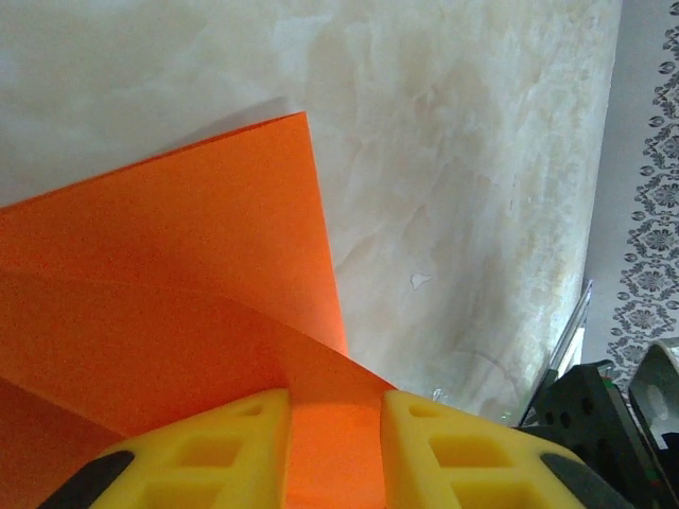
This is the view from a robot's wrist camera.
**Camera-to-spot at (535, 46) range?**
Close to 23.5cm.

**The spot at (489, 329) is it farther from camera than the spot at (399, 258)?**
yes

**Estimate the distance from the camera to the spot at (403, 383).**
Around 17.7cm.

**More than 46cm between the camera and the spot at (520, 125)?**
no

